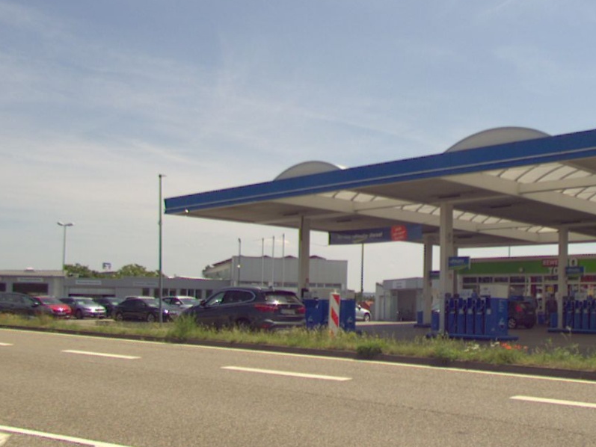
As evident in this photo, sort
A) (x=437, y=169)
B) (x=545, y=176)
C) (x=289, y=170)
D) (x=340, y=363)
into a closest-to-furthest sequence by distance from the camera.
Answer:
(x=340, y=363) < (x=437, y=169) < (x=545, y=176) < (x=289, y=170)

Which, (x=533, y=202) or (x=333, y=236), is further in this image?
(x=333, y=236)

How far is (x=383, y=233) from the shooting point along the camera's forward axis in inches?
1201

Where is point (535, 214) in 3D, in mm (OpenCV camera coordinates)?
(9927, -399, 30430)

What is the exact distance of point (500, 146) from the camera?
66.6 feet

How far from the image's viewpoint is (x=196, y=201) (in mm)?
31609

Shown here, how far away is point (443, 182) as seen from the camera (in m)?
23.7

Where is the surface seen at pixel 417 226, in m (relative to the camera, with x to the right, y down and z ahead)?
(4.71, 0.12, 29.03)

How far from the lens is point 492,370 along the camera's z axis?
38.3 feet

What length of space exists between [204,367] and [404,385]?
450 centimetres

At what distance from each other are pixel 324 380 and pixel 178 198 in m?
22.5

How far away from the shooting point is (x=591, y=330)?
31.1m

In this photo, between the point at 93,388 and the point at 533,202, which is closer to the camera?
the point at 93,388

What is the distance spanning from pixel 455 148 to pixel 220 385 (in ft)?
43.7

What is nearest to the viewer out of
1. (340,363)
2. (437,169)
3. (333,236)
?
(340,363)

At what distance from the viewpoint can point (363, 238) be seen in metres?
31.4

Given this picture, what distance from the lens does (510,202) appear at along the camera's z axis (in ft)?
90.0

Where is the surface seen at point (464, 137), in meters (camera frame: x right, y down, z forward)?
(4.90, -2.47, 21.69)

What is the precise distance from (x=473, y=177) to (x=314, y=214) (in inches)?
410

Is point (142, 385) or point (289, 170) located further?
point (289, 170)

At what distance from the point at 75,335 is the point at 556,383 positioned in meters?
16.9

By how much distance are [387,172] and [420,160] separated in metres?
1.37

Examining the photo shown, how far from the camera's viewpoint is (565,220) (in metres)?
31.6
